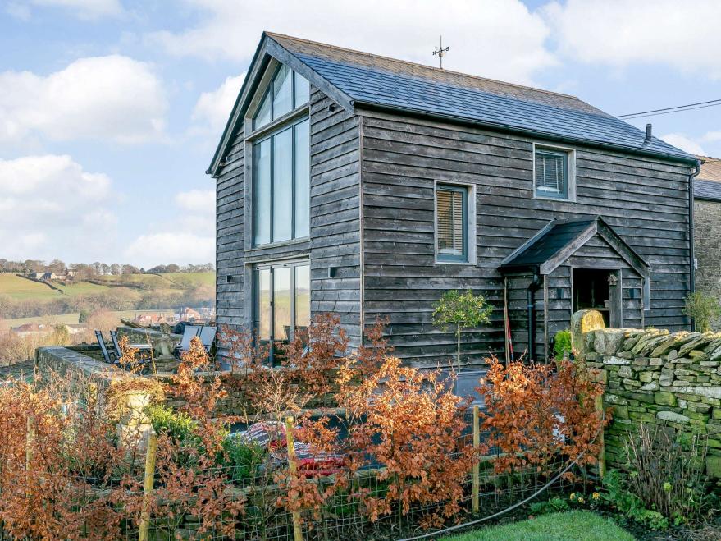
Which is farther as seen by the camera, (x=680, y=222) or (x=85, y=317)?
(x=85, y=317)

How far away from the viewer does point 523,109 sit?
46.3ft

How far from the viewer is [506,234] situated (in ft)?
39.9

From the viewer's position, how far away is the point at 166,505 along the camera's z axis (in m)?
5.19

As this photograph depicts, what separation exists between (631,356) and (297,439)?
3914 millimetres

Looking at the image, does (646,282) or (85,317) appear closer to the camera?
(646,282)

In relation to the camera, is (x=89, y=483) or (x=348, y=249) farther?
(x=348, y=249)

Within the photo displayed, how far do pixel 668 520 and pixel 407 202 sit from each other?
6.57 metres

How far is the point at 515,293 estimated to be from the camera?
1185 cm

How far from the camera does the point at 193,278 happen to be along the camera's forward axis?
3690cm

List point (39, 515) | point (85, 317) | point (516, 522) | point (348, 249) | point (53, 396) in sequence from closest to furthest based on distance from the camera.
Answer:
point (39, 515) → point (516, 522) → point (53, 396) → point (348, 249) → point (85, 317)

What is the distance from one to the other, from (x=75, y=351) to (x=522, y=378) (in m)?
11.3

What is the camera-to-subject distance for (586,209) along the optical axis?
1335 cm

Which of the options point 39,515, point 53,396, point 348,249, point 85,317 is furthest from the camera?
point 85,317

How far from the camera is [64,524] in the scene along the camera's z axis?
481 centimetres

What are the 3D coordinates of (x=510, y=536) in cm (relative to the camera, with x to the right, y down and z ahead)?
(135, 239, 561)

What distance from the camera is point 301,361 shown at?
8484mm

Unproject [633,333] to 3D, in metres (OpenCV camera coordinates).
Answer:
(3.11, 0.72, 7.09)

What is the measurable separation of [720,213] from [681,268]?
3.73 meters

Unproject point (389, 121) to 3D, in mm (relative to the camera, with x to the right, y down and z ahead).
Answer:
(501, -2593, 10883)

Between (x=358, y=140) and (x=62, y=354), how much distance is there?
7.65 metres

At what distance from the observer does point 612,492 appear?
6.48 metres

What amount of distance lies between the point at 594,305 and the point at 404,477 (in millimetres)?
9241
